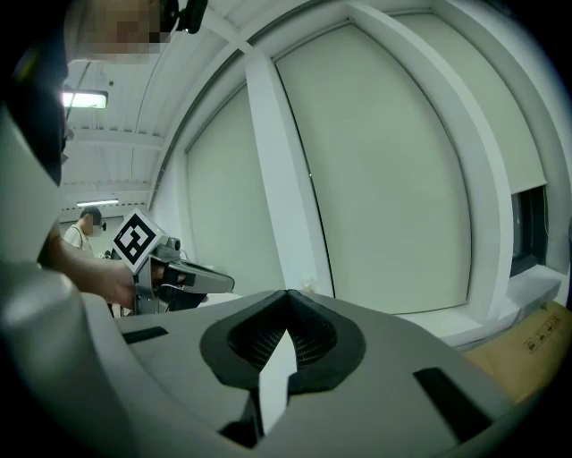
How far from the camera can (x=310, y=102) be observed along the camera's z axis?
711 mm

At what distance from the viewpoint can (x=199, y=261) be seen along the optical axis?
1794 mm

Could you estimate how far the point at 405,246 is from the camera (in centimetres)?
55.0

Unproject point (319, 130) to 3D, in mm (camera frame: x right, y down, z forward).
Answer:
(202, -591, 716)

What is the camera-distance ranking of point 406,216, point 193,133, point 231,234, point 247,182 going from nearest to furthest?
point 406,216 → point 247,182 → point 231,234 → point 193,133

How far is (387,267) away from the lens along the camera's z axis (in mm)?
604

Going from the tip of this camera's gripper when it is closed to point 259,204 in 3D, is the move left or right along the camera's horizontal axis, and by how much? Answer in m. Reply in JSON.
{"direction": "left", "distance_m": 0.202}

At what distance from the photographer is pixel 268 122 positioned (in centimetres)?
70.9

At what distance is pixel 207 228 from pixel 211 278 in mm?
1594

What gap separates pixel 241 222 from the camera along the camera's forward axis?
1161 mm

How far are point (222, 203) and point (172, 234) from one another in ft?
5.061

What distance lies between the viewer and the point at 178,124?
4.413ft

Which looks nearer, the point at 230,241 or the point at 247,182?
the point at 247,182

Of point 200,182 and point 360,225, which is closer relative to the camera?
point 360,225

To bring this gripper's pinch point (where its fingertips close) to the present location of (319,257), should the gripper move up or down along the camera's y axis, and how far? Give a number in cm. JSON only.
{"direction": "down", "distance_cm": 11.2}

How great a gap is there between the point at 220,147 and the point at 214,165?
0.220 meters

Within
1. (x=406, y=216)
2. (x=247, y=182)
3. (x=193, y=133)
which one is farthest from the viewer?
(x=193, y=133)

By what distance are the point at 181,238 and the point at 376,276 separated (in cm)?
227.9

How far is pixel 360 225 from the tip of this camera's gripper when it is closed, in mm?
691

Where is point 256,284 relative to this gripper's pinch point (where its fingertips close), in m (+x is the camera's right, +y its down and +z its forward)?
(-0.260, 0.475, 1.040)

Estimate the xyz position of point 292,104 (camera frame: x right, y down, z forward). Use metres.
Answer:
(0.044, -0.883, 0.780)

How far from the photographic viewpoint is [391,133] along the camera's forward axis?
515mm

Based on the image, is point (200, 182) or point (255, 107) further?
point (200, 182)

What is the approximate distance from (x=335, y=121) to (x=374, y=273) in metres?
0.902

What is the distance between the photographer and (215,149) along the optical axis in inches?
51.53

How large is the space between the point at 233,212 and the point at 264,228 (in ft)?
1.327

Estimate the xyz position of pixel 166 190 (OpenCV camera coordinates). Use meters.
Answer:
(-2.359, -0.696, 2.099)
